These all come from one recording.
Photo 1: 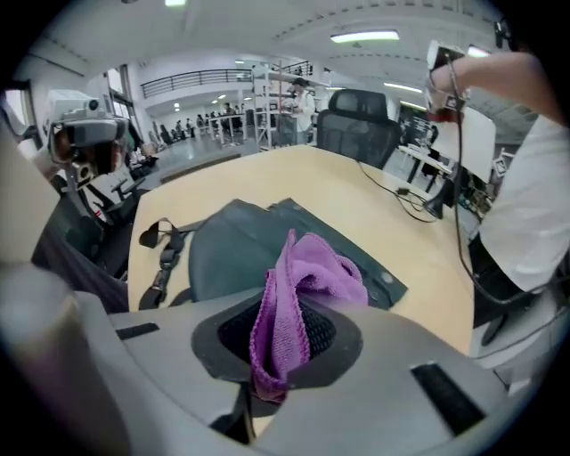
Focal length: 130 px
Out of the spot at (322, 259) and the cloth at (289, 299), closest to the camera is the cloth at (289, 299).
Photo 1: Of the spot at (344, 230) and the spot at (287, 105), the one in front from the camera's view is the spot at (344, 230).
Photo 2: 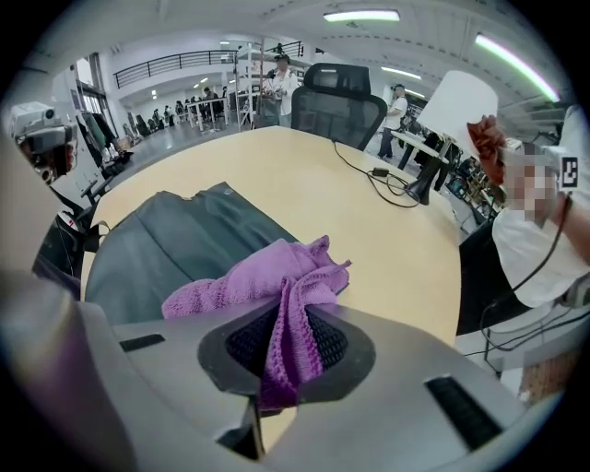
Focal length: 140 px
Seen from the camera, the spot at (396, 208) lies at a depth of 298mm.
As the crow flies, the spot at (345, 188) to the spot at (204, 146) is 618mm.
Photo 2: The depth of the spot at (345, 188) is 327mm.
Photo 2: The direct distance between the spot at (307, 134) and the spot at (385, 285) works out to 769mm.
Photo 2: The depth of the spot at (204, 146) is 504mm.
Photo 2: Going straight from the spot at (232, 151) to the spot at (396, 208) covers 553mm.
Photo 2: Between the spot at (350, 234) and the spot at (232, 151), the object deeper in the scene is the spot at (232, 151).
